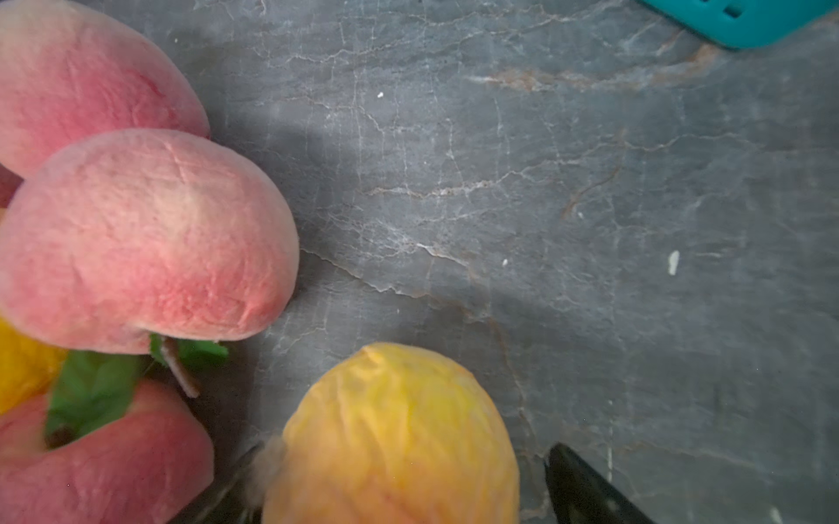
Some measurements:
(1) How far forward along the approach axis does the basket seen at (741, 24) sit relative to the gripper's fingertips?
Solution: 2.8 in.
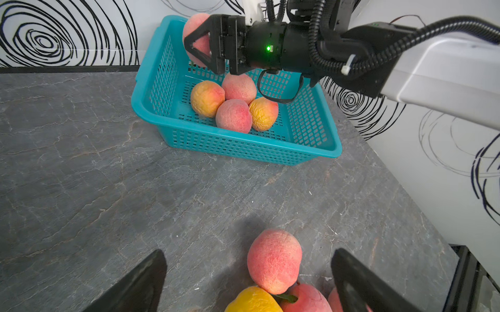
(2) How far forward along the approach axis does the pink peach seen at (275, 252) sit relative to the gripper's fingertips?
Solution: 3.6 in.
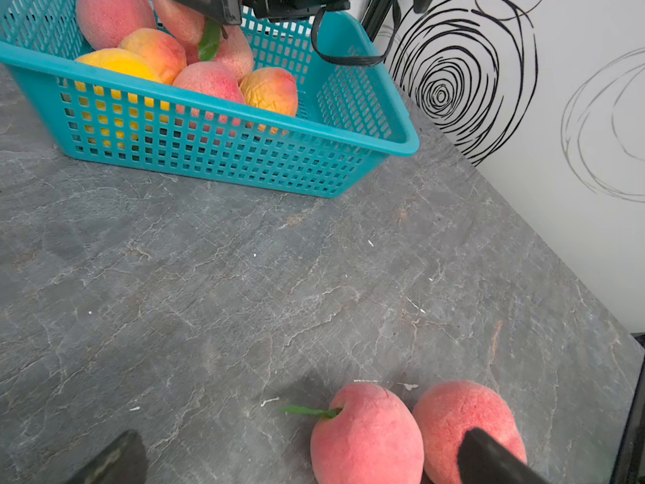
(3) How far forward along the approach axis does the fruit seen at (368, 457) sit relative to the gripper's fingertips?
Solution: 2.3 in.
